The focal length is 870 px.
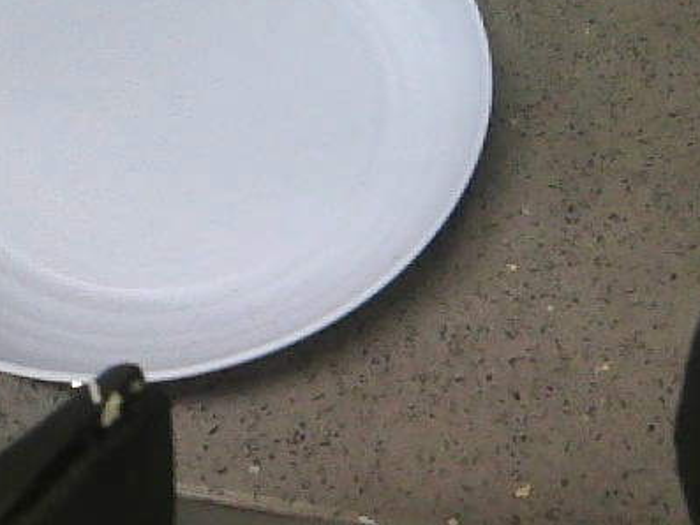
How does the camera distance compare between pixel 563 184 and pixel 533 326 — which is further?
pixel 563 184

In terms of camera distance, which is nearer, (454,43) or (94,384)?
(94,384)

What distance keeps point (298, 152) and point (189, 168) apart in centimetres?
3.9

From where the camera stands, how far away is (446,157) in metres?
0.29

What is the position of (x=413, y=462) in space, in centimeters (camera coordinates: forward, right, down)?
(26.5, 1.9, 5.9)

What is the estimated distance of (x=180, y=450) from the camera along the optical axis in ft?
0.88

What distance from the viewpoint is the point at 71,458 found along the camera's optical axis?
92 millimetres

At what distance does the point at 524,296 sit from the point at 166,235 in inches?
4.80

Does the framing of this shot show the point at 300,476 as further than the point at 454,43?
No

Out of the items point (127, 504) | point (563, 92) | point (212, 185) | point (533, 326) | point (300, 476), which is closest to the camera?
point (127, 504)

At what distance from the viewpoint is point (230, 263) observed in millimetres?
292

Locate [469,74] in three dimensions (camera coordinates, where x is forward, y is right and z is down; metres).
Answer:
(0.300, 0.042, -0.066)

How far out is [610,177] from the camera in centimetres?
31.0

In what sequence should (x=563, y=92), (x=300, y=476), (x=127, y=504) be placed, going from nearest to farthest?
(x=127, y=504)
(x=300, y=476)
(x=563, y=92)

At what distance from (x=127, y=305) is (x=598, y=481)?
0.509 ft

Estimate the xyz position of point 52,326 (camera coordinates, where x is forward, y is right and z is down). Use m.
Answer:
(0.277, -0.091, 0.019)

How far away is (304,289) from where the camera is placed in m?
0.28

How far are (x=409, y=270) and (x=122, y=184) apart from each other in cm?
10.4

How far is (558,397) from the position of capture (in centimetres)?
27.4

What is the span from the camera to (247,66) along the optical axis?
0.33m

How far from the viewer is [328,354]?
0.28 m

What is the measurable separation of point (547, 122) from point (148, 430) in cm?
24.3

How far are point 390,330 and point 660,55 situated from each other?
0.16 m
